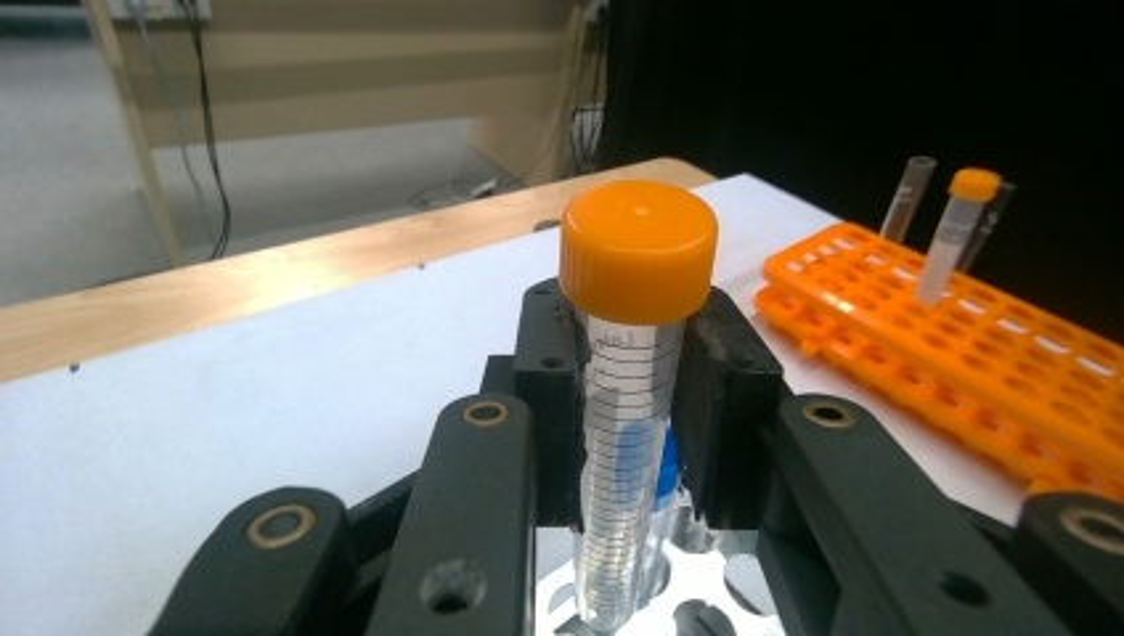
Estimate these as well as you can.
The orange cap has a width of 1 inch.
